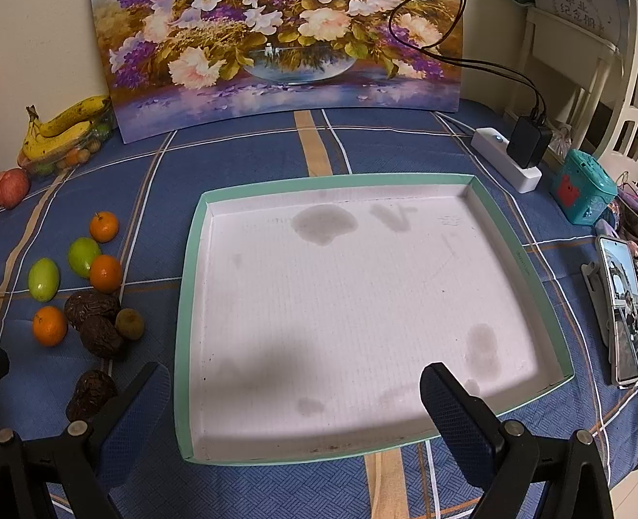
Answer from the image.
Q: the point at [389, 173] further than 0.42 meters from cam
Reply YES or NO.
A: NO
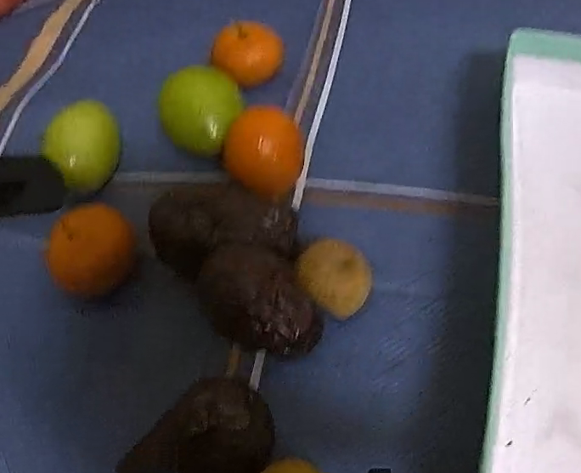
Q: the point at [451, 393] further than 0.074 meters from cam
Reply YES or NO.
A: YES
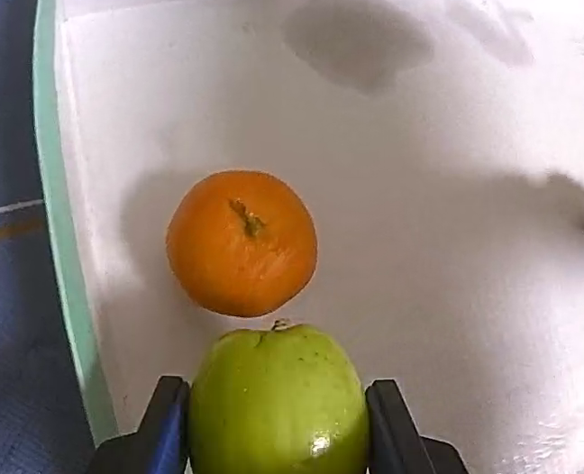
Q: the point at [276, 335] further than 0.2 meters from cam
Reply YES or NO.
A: NO
